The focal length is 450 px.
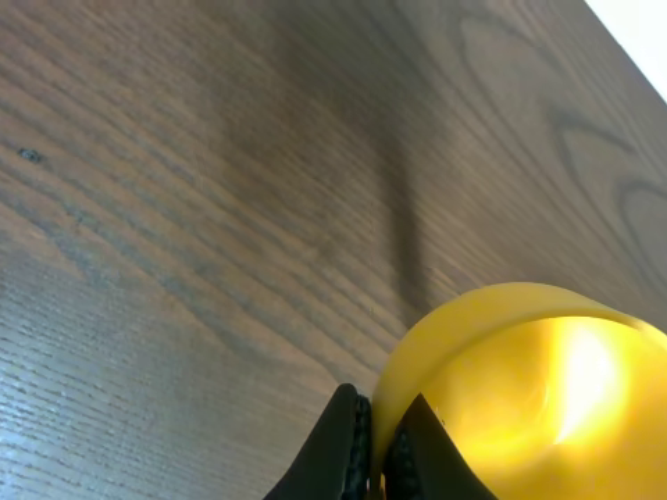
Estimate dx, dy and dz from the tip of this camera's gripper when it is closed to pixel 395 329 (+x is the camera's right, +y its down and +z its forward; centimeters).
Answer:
(3.0, 1.5, 17.7)

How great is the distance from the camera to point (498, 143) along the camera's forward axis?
11.80 inches

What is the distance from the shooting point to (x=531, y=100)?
0.31 m

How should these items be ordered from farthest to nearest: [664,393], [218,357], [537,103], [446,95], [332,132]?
[537,103], [446,95], [332,132], [218,357], [664,393]

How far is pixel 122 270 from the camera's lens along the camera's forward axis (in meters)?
0.22

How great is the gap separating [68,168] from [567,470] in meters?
0.22

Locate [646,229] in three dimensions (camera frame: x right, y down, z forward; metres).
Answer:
(0.271, -0.017, 0.365)

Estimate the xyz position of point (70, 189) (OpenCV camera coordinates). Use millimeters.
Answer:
(-116, -27, 210)

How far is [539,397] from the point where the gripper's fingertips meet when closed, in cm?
4.2

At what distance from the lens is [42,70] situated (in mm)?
205

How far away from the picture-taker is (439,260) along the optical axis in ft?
0.93

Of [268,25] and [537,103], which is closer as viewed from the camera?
[268,25]

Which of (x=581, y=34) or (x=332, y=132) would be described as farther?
(x=581, y=34)

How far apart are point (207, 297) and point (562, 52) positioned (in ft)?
0.99

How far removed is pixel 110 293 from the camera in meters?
0.22

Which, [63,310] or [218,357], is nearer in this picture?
[63,310]

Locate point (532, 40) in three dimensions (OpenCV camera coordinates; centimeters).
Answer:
(14.3, -15.0, 30.9)

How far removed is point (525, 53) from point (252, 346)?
0.27m

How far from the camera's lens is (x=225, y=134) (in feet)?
0.77

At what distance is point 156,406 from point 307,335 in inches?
3.18

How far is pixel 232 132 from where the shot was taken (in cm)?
23.5

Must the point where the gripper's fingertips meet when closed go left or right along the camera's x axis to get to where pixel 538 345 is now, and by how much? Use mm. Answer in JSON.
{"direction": "right", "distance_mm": 38}

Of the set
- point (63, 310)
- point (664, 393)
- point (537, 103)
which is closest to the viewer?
point (664, 393)

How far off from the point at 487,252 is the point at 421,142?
87mm

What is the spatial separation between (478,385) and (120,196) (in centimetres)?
18.4

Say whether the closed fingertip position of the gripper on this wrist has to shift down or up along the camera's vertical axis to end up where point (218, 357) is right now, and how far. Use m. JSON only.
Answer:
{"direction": "down", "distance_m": 0.021}

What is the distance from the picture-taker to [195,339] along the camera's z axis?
230mm
